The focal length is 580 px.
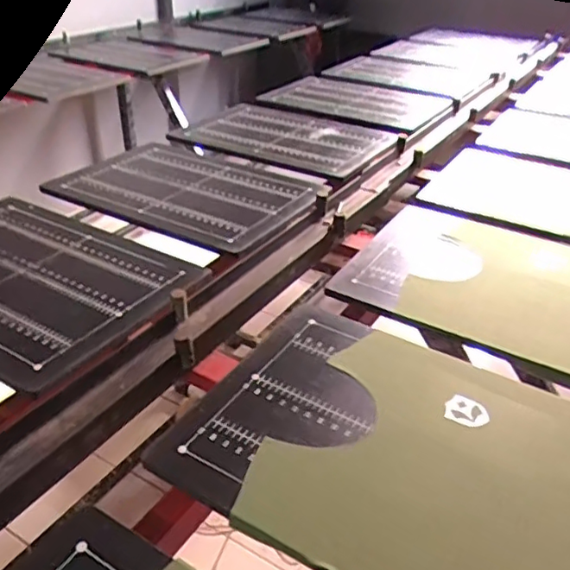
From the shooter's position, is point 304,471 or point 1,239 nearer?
point 304,471

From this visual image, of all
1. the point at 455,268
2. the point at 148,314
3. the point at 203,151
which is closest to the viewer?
the point at 148,314

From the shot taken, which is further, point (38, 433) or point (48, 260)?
point (48, 260)

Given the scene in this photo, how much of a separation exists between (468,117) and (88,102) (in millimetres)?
1620

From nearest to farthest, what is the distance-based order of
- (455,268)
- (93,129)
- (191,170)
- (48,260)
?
(48,260) → (455,268) → (191,170) → (93,129)

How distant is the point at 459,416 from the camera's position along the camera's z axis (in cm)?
77.3

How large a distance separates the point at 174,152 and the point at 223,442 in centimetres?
102.0

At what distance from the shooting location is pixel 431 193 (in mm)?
1523

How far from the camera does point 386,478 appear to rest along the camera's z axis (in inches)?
26.70

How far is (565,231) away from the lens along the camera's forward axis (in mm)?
1859

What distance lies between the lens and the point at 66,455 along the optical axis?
70.0 centimetres

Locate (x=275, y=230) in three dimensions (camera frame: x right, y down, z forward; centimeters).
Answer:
(-1.9, -11.4, 120.6)

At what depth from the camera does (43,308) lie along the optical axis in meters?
0.96

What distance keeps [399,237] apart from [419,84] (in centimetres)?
121.6

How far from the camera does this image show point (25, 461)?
0.69 meters

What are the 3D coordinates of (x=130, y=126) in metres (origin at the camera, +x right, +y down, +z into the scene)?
(-0.724, -0.744, 2.726)

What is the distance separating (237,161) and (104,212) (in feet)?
1.22

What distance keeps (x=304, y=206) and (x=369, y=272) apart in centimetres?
25.0

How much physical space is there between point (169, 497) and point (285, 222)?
0.66 metres

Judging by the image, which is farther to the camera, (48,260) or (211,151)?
(211,151)

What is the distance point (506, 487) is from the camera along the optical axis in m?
0.67

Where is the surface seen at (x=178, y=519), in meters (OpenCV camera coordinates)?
(-0.123, 0.271, 0.670)

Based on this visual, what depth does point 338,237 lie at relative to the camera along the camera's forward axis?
118.8cm
